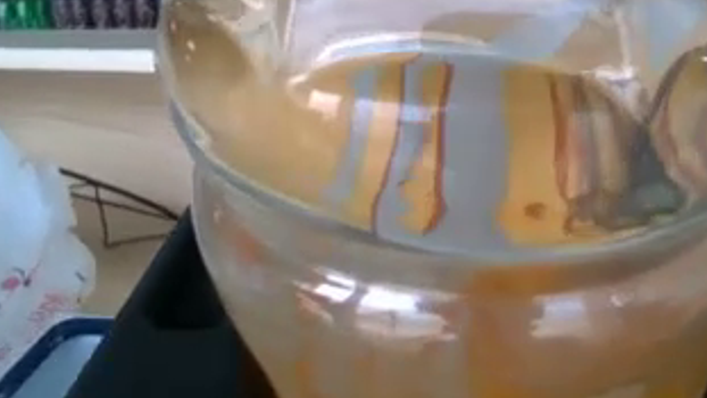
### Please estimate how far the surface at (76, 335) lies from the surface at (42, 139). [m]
0.538 meters

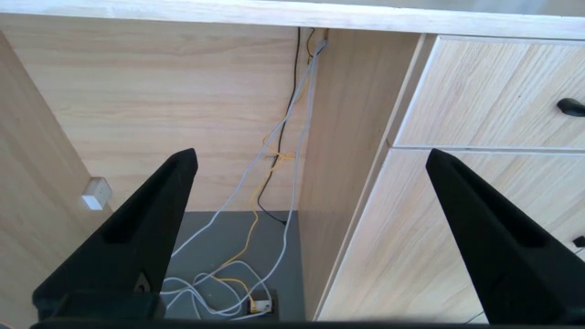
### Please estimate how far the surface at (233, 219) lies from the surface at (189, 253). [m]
0.215 meters

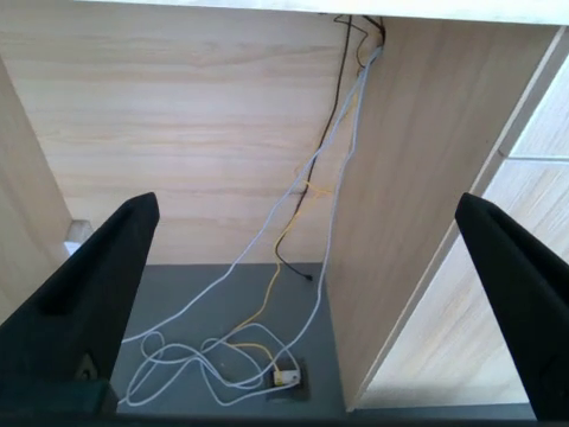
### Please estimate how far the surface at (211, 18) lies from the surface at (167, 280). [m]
0.833 meters

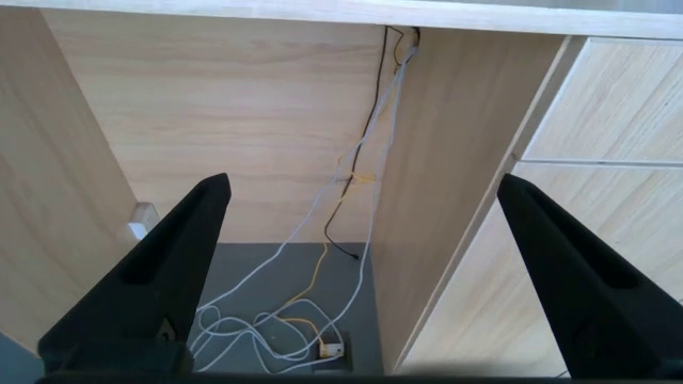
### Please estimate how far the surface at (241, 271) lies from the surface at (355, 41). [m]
0.861 meters

